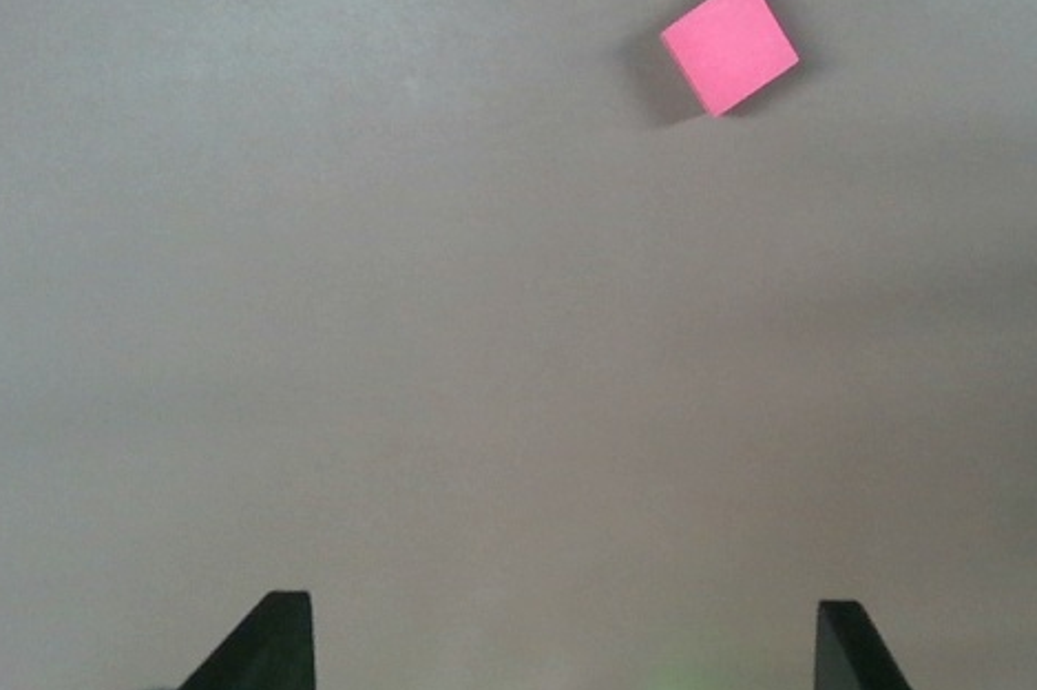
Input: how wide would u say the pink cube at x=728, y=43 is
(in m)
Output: About 0.061 m across.
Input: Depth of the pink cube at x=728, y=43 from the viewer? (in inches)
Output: Approximately 19.9 in.
